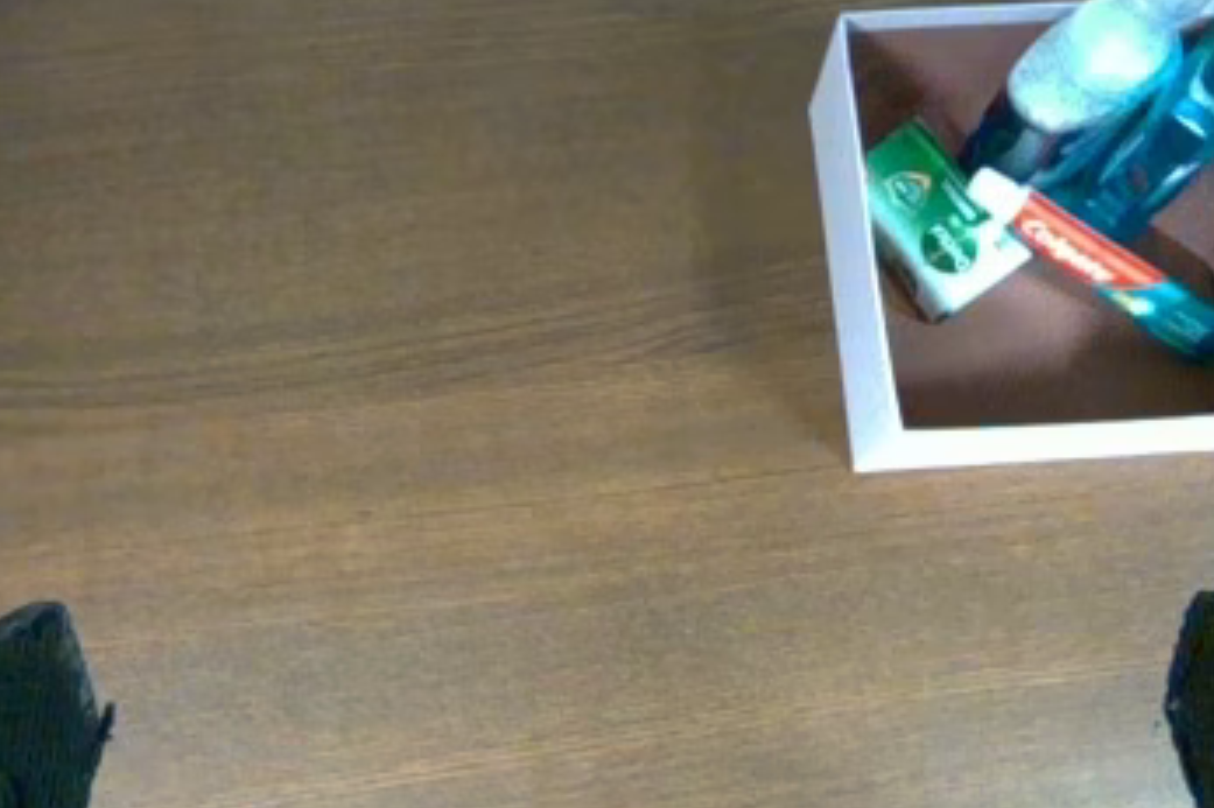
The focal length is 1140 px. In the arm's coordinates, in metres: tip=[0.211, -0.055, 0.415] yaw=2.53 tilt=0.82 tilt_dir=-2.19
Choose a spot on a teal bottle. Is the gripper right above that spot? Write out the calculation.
Teal bottle: pixel (1170, 152)
Where the gripper would land: (634, 685)
Error right in the picture ≈ 0.223 m
Error up in the picture ≈ 0.211 m
Picture right, in the arm's axes = (cos(yaw), sin(yaw)) = (cos(2.53), sin(2.53)) = (-0.819, 0.574)
Picture up, in the arm's axes = (-sin(yaw), cos(yaw)) = (-0.574, -0.819)
Move = error right × picture right + error up × picture up = 0.223 × (-0.819, 0.574) + 0.211 × (-0.574, -0.819) = (-0.304, -0.045) m
New position = tip + move = (0.211, -0.055) + (-0.304, -0.045) = (-0.093, -0.100) m
Distance to move = √((-0.304)² + (-0.045)²) = 0.307 m
Lined up (within 0.02 m)? 0.307 ≥ 0.02, so no
